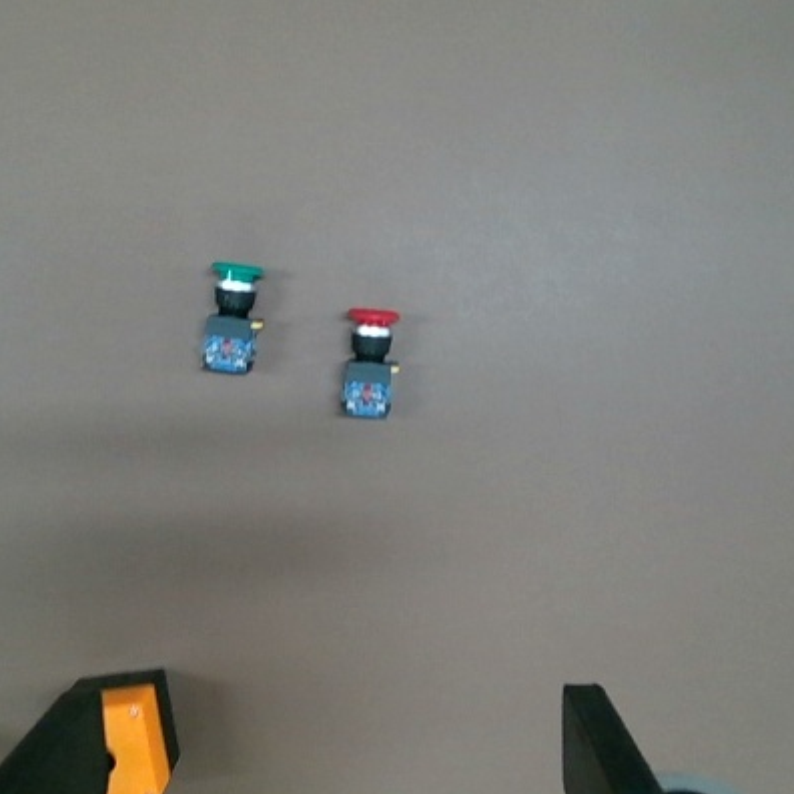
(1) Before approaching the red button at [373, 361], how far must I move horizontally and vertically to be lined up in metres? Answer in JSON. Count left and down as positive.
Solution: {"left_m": -0.006, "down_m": -0.053}
